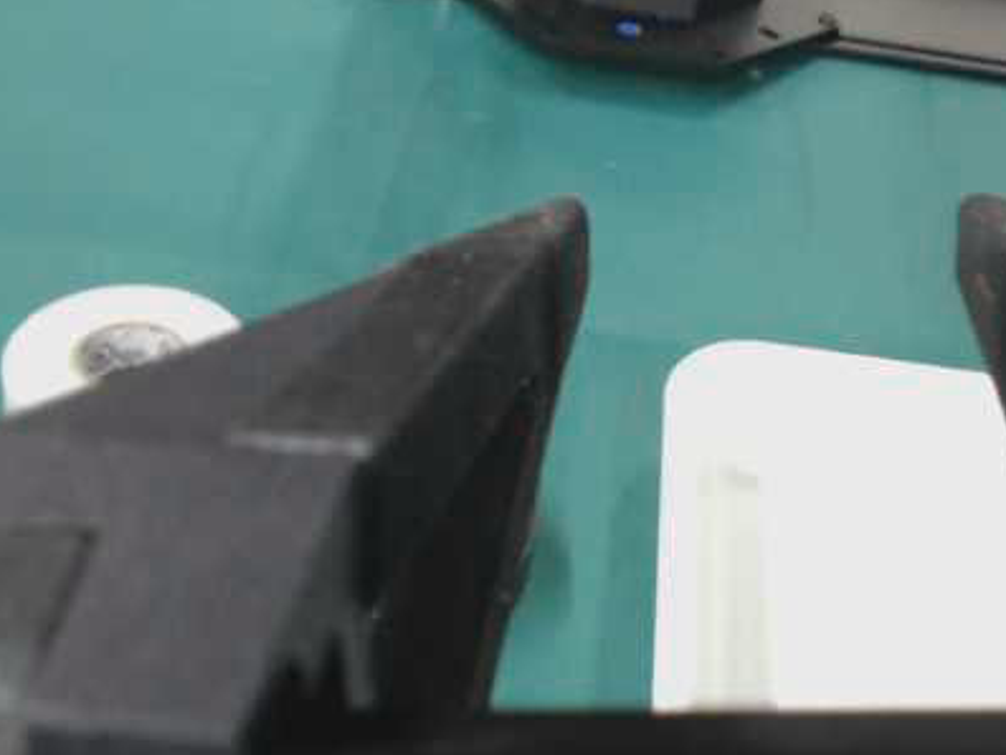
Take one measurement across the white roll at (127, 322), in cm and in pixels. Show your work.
Actual span ≈ 6.8 cm
Edge pixels: (2, 369), (197, 296)
Apparent span = √((197 - 2)² + (369 - 296)²) = 208 px
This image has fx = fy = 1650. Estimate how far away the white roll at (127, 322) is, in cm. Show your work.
Distance = focal length × actual span / apparent span = 1650 × 6.8 / 208 = 53.9 cm
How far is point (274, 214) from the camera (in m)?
0.651
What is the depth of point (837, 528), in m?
0.547
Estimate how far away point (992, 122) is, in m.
0.831
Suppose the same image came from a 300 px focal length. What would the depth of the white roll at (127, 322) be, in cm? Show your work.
Distance = focal length × actual span / apparent span = 300 × 6.8 / 208 = 9.8 cm
